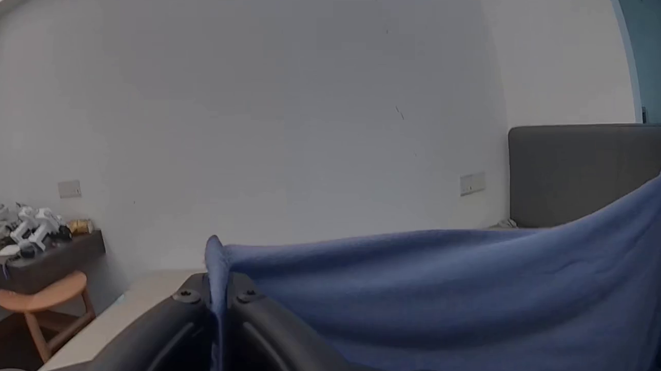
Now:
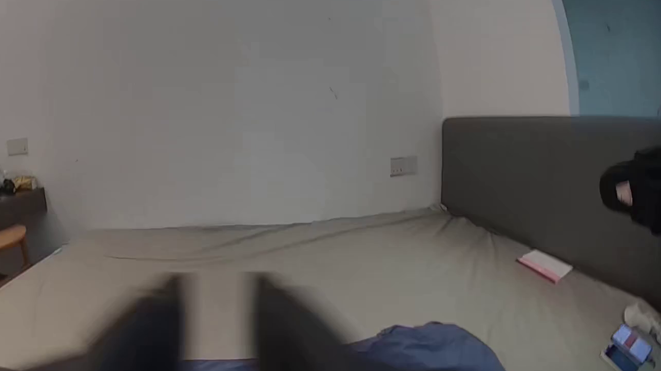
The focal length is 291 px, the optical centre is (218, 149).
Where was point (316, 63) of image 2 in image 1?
[379, 82]
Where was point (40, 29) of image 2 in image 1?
[81, 66]
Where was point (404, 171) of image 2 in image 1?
[473, 189]
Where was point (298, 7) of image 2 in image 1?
[354, 23]
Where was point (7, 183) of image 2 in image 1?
[63, 229]
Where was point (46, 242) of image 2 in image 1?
[107, 289]
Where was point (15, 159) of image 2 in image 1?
[68, 202]
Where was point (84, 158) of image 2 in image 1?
[141, 199]
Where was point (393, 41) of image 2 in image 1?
[453, 50]
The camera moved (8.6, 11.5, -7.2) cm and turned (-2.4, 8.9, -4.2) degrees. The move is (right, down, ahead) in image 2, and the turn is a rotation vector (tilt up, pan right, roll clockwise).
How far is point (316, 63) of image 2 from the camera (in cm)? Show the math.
Same point in image 1: (379, 82)
Lens distortion: too large to triangulate
Depth by eye ≈ 135.0 cm
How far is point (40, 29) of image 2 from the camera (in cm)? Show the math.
Same point in image 1: (81, 66)
Lens distortion: too large to triangulate
Depth by eye ≈ 143.8 cm
